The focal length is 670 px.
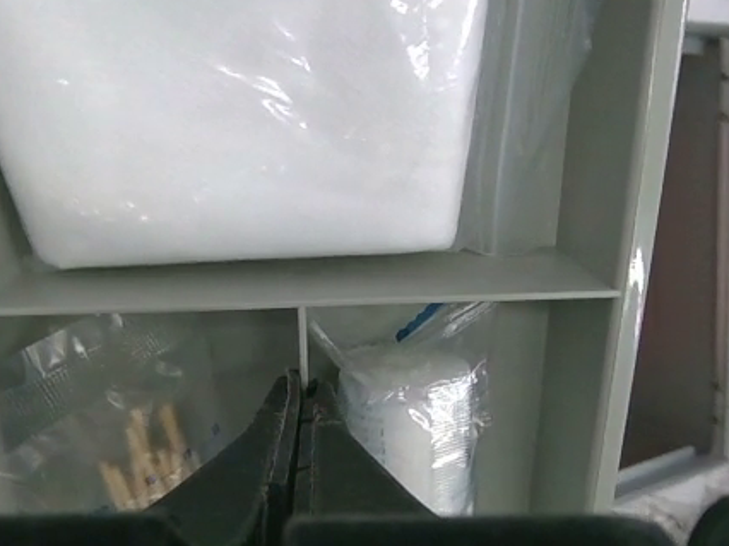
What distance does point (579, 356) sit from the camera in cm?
15.5

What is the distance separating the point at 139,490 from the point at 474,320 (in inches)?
3.52

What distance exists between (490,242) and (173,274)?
0.074m

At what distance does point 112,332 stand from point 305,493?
8.6 centimetres

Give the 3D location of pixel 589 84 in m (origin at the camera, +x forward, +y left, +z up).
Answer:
(0.151, -0.049, 0.041)

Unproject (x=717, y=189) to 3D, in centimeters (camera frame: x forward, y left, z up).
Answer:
(39.4, -20.3, 4.8)

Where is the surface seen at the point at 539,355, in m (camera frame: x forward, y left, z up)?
(0.171, -0.044, -0.021)

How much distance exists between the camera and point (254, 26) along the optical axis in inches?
4.65

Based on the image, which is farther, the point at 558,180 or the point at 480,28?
the point at 558,180

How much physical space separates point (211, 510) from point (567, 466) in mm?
112

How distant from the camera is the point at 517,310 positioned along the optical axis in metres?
0.167

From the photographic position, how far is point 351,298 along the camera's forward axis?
134mm

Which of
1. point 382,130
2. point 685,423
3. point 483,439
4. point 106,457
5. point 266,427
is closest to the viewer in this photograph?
point 266,427

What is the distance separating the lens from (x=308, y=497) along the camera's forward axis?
82 millimetres

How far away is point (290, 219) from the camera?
13.3cm

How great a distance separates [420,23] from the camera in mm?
122

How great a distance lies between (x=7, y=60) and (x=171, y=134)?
3.0cm

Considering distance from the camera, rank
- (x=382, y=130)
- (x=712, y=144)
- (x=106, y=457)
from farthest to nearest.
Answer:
(x=712, y=144), (x=106, y=457), (x=382, y=130)

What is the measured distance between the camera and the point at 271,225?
13.3 cm

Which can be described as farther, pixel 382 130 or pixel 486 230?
pixel 486 230

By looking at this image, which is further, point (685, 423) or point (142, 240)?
point (685, 423)

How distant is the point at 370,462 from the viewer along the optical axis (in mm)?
94
